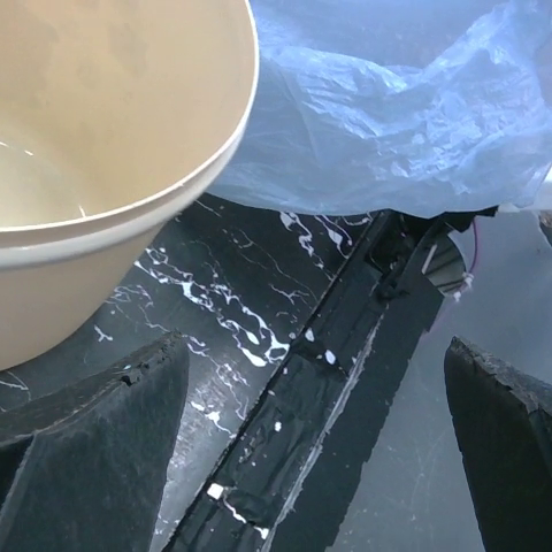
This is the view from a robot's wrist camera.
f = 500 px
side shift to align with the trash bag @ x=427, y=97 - 0.068 meters right
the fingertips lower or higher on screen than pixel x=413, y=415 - higher
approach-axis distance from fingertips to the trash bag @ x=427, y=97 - 0.205 meters
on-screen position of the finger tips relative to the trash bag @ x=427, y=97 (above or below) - below
